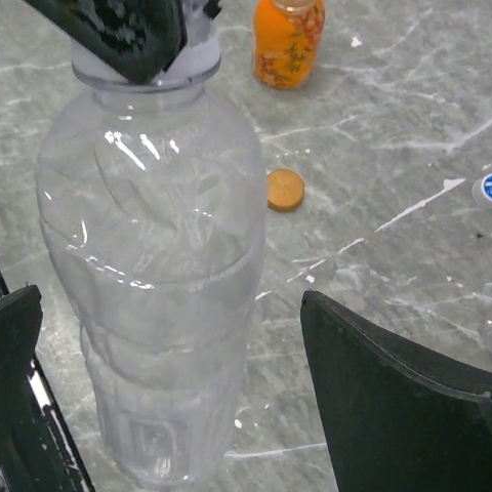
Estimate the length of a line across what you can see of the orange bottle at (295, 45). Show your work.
Actual size ≈ 5.8 cm
Edge pixels: (254, 45), (319, 45)
Size in the image = 319 - 254 = 65 px
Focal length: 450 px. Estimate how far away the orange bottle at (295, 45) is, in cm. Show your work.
Distance from the camera = focal length * actual size / size in the image = 450 * 5.8 / 65 = 40.2 cm
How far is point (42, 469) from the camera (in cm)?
38.3
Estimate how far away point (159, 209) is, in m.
0.101
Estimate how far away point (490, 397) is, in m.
0.060
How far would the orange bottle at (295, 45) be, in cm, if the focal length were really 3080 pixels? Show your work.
Distance from the camera = focal length * actual size / size in the image = 3080 * 5.8 / 65 = 274.8 cm
